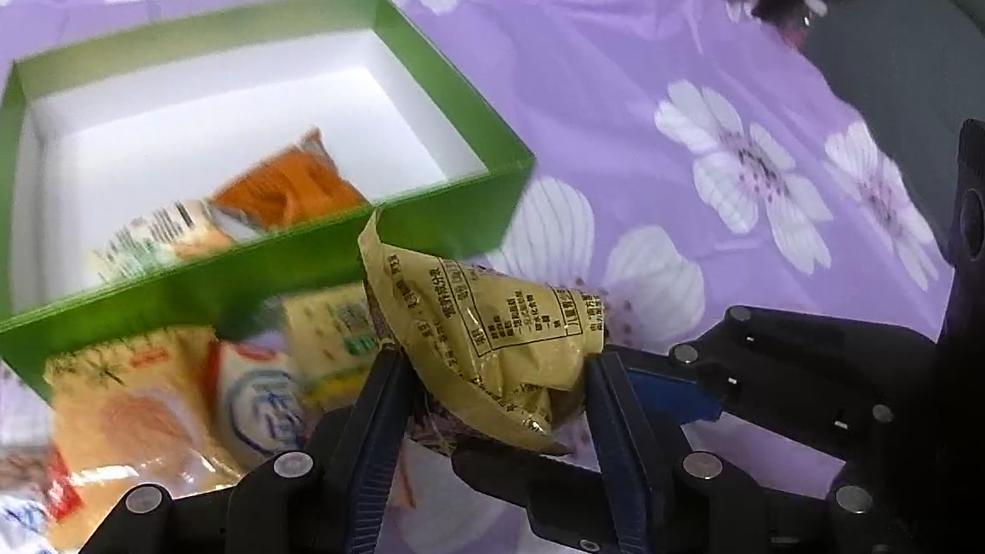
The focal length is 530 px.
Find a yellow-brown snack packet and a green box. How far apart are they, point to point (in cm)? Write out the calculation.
Yellow-brown snack packet: pixel (498, 338), depth ≈ 11.7 cm
Green box: pixel (251, 278), depth ≈ 19.8 cm
Gap across the image ≈ 10.2 cm
Depth gap = 19.8 − 11.7 = 8.1 cm
Total distance = √(gap across the image² + depth gap²) = √(10.2² + 8.1²) = 13.0 cm
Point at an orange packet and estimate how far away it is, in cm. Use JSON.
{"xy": [289, 189], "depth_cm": 22.5}
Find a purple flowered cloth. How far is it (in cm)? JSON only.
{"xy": [591, 57], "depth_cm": 49.9}
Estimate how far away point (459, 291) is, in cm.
12.1
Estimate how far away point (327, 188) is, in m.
0.239
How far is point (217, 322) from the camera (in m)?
0.205
